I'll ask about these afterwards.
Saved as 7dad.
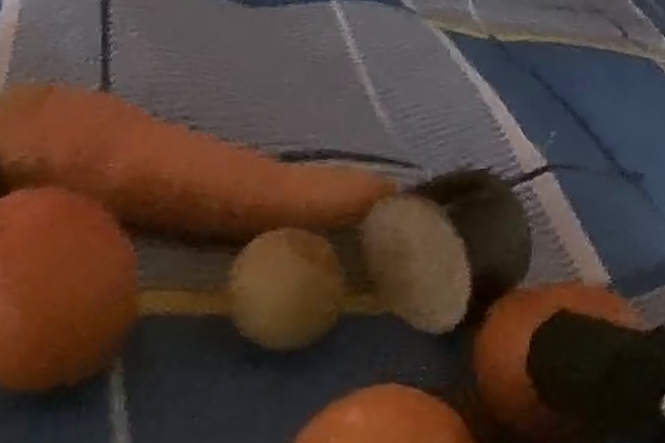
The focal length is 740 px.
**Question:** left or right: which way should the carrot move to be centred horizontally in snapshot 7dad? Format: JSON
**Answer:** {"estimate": "right"}

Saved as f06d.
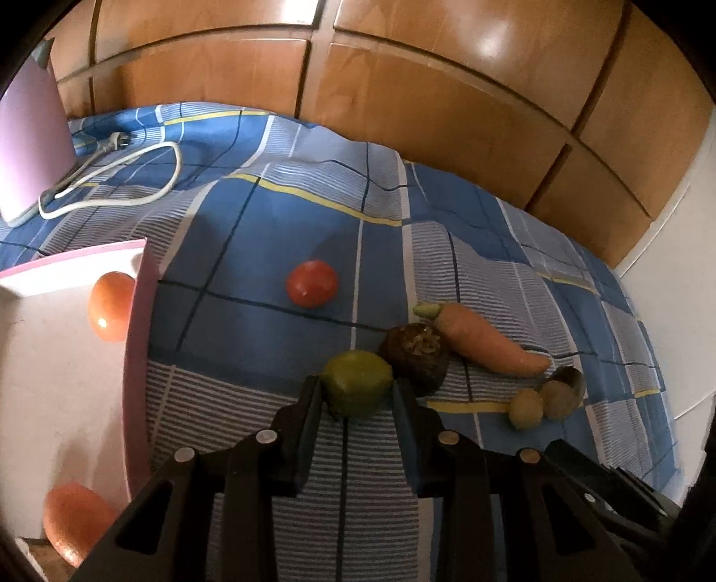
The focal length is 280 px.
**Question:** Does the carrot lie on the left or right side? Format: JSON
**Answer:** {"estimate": "right"}

